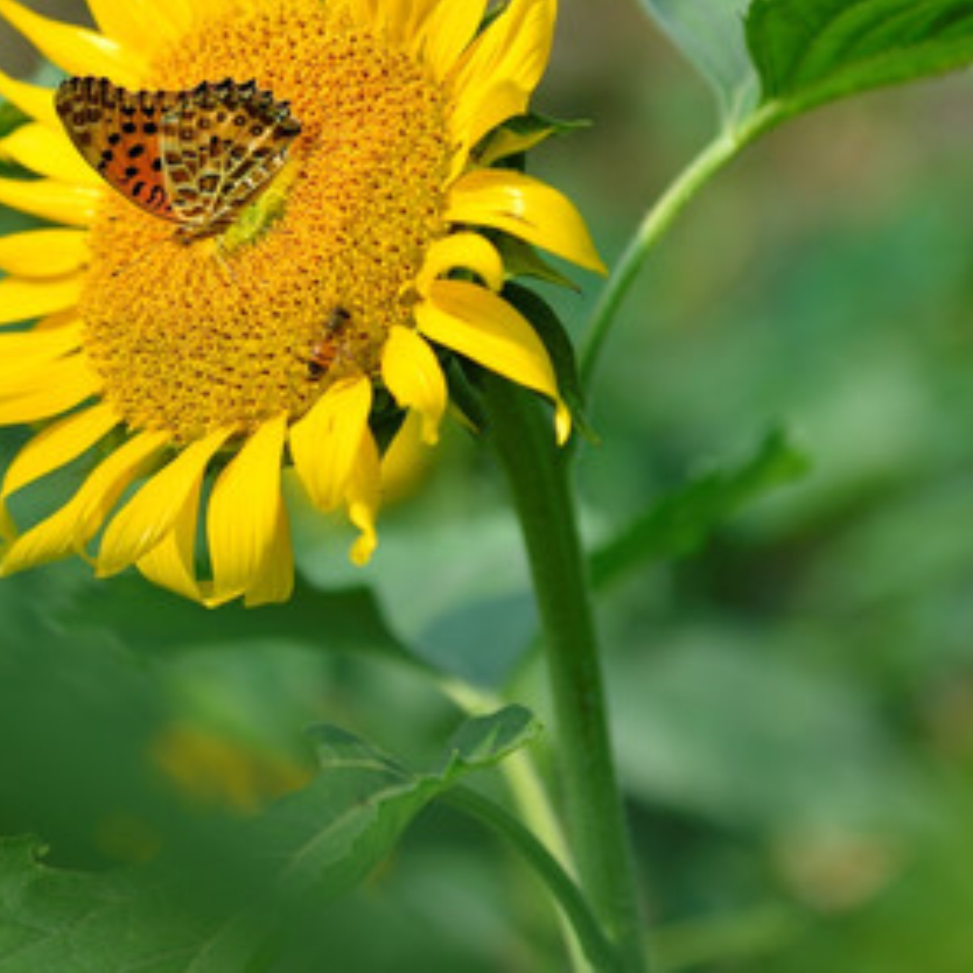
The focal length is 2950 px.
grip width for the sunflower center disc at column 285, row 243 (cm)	7.2
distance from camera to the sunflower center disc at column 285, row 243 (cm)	47.7
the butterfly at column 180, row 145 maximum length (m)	0.036
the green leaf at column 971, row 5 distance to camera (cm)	49.2
